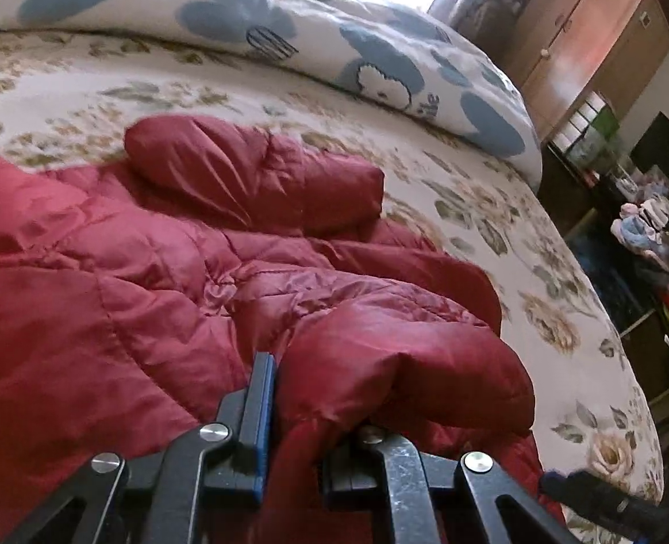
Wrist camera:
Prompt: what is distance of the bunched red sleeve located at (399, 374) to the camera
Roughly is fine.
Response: about 0.09 m

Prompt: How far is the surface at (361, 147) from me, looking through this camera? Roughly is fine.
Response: about 0.54 m

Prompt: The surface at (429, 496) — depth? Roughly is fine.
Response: about 0.06 m

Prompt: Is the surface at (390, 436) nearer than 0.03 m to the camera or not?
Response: no

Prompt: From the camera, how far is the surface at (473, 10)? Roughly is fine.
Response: about 1.63 m

